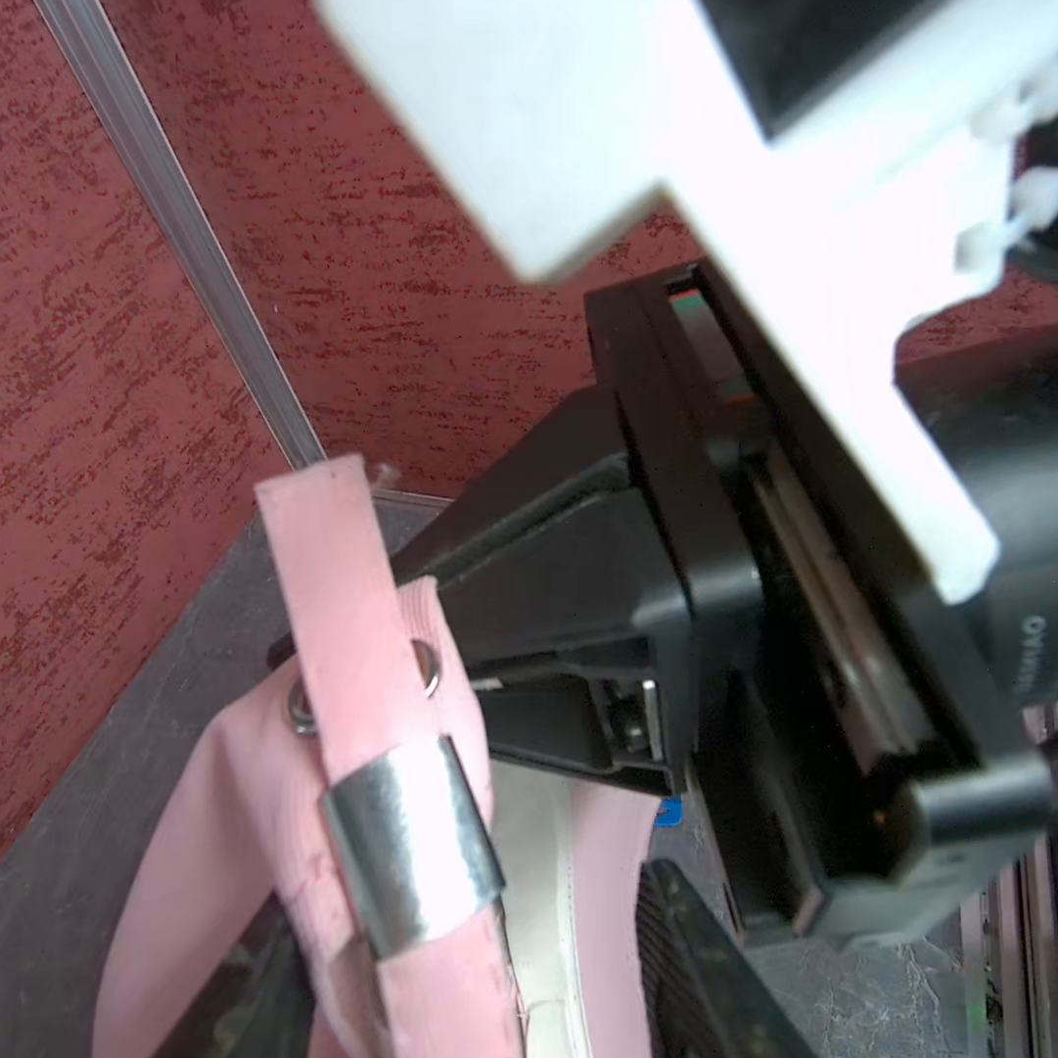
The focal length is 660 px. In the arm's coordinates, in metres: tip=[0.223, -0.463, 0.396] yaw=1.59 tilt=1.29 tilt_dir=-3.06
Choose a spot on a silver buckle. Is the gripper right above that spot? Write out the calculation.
Silver buckle: pixel (411, 860)
Where the gripper would land: (480, 895)
Error right in the image ≈ -0.003 m
Error up in the image ≈ -0.003 m
Image right, in the arm's axes = (cos(yaw), sin(yaw)) = (cos(1.59), sin(1.59)) = (-0.019, 1.000)
Image up, in the arm's axes = (-sin(yaw), cos(yaw)) = (-1.000, -0.019)
Move = error right * image right + error up * image up = -0.003 * (-0.019, 1.000) + (-0.003) * (-1.000, -0.019) = (0.003, -0.003) m
Target = tip + move = (0.223, -0.463) + (0.003, -0.003) = (0.226, -0.466) m
Distance to move = sqrt(0.003^2 + (-0.003)^2) = 0.004 m
Lined up (within 0.02 m)? 0.004 < 0.02, so yes
